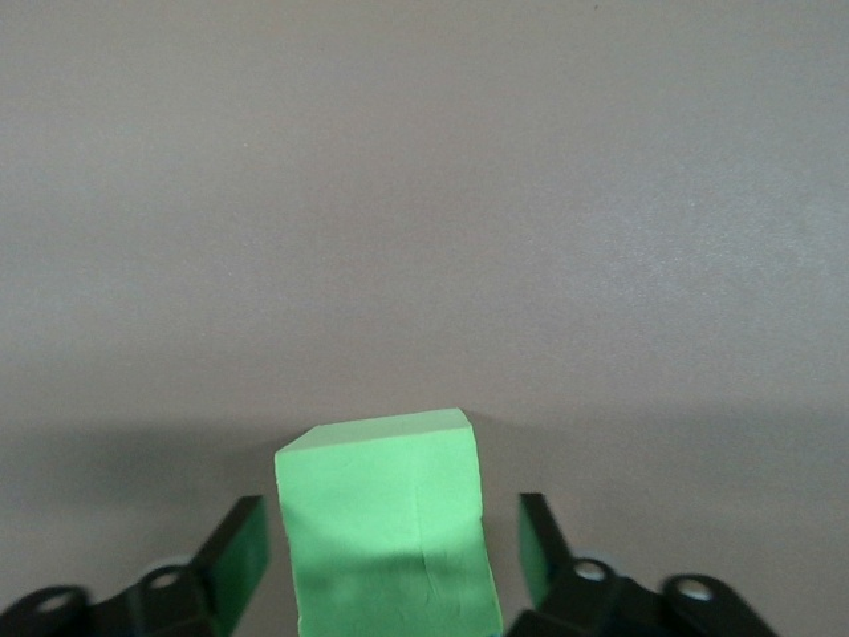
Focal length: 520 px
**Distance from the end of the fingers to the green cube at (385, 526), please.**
roughly 1.9cm

